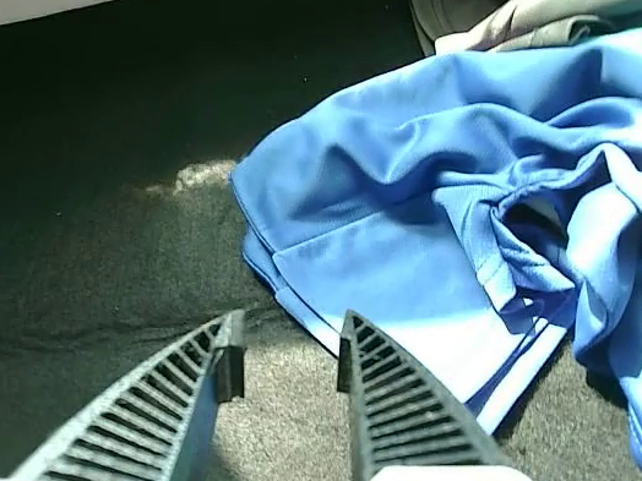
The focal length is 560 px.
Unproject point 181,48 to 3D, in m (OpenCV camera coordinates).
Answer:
(-0.097, -0.135, 0.384)

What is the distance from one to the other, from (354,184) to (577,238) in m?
0.102

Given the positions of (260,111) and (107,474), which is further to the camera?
(260,111)

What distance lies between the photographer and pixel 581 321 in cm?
23.6

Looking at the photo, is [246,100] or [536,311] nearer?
[536,311]

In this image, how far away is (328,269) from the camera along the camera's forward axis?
272 mm

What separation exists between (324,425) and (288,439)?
0.052 ft

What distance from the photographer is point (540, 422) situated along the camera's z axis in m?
0.224

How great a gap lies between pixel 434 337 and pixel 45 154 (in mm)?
271

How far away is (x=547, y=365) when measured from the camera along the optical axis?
0.771 ft

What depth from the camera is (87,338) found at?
27.6cm

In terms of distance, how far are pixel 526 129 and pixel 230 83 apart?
7.22 inches

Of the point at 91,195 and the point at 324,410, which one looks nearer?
the point at 324,410

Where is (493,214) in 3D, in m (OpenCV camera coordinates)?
(0.078, -0.012, 0.261)

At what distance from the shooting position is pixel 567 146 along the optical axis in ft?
0.862

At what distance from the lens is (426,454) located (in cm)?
8.7

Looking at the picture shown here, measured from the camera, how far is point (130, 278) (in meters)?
0.290

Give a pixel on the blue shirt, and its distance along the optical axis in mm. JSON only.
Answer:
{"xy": [419, 191], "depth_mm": 280}
